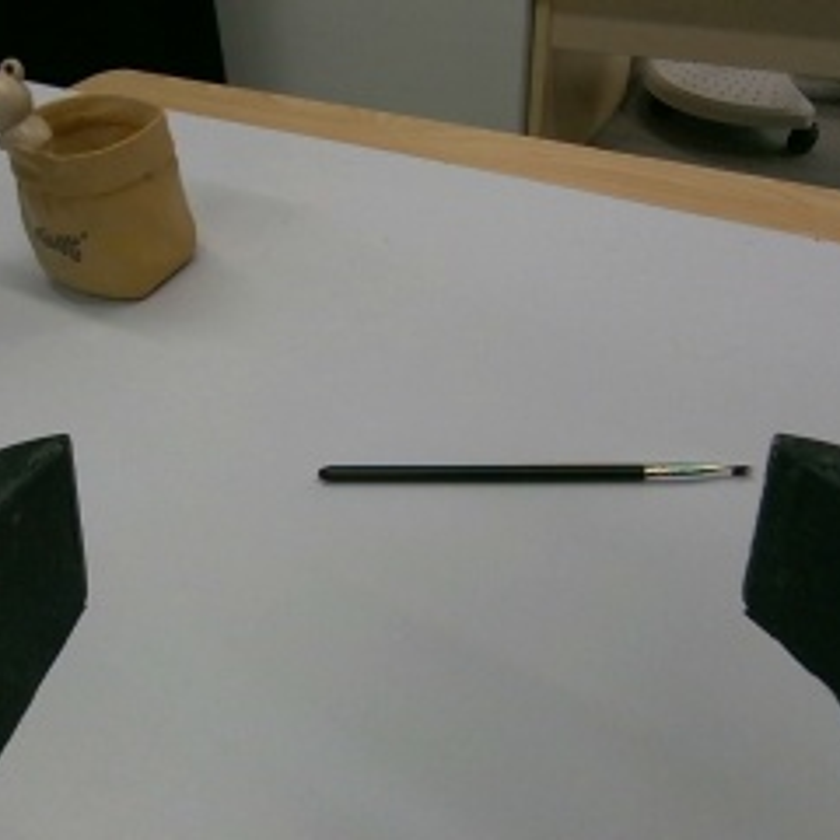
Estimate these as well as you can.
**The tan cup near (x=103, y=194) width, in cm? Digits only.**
7.7

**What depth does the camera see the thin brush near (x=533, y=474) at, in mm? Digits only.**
270

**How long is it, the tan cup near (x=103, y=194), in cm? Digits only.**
10.8

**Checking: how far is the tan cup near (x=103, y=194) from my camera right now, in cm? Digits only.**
33.9

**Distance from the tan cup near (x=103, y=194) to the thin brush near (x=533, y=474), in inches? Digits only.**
8.8

